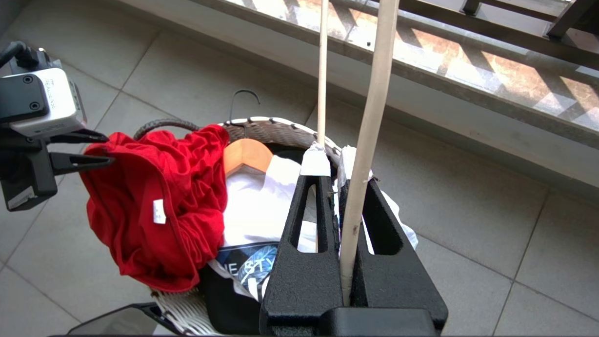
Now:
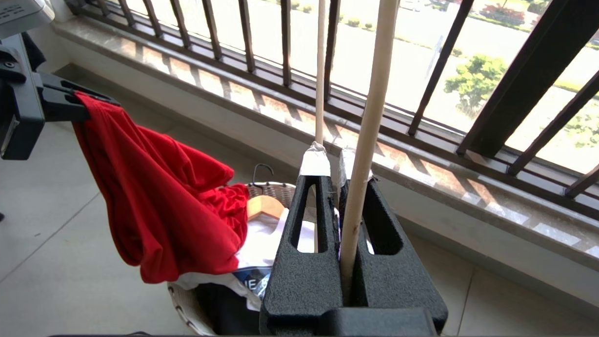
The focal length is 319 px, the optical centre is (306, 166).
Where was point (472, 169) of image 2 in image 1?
[571, 61]
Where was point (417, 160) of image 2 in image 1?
[478, 52]
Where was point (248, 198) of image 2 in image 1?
[224, 144]
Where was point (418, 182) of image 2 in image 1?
[477, 90]
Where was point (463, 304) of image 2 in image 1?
[528, 237]
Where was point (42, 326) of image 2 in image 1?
[73, 270]
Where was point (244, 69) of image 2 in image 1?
out of view
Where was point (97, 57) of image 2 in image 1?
out of view
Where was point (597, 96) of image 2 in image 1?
out of view
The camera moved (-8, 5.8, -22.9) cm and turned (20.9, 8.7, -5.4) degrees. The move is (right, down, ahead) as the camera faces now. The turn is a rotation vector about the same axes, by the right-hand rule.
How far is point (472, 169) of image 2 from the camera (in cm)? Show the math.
Same point in image 1: (571, 61)
Lens distortion: small
With the camera's turn undone = (571, 61) rotated by (-20.9, -8.7, 5.4) degrees = (493, 205)
Parallax in y = 205 - 169 = 36 px
Pixels from centre = 205 - 166 = 39 px
Depth = (focal length · move down - pixels from centre · move ahead) / parallax = (319 · 5.8 - 39 · (-22.9)) / 36 = (1850.2 - (-893.1)) / 36 = 2743.3 / 36 = 76.2 cm
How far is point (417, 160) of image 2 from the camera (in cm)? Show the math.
Same point in image 1: (478, 52)
Lens distortion: small
With the camera's turn undone = (478, 52) rotated by (-20.9, -8.7, 5.4) degrees = (417, 189)
Parallax in y = 189 - 160 = 29 px
Pixels from centre = 189 - 166 = 23 px
Depth = (focal length · move down - pixels from centre · move ahead) / parallax = (319 · 5.8 - 23 · (-22.9)) / 29 = (1850.2 - (-526.7)) / 29 = 2376.9 / 29 = 82.0 cm
